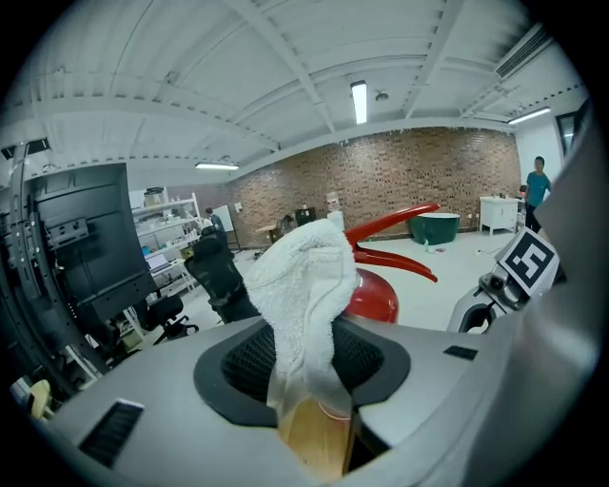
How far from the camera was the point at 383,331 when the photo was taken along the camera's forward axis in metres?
0.063

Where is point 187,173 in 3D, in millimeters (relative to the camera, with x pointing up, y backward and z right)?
(1593, -2829, -2744)

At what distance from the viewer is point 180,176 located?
104.86 inches

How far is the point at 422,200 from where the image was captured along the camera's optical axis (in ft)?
8.585

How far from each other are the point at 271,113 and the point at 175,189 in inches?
110.17

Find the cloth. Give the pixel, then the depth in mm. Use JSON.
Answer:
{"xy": [302, 285], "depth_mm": 86}

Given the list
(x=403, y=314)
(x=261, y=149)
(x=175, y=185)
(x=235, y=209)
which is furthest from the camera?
(x=235, y=209)

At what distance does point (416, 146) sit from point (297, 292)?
399.3 cm

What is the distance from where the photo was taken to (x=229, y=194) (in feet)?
13.806

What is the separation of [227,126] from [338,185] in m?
2.529

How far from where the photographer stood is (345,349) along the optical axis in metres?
0.074

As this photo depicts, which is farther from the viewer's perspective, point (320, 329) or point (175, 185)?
point (175, 185)

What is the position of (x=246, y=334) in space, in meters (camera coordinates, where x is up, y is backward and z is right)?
(-0.055, -0.070, -0.030)

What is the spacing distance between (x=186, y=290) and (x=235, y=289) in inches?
79.10

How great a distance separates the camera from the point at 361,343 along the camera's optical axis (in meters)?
0.063

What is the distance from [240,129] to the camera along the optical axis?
2165 mm

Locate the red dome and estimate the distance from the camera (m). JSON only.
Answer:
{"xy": [378, 297], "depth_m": 0.119}

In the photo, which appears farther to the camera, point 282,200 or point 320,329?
point 282,200

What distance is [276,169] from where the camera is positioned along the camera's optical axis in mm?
3529
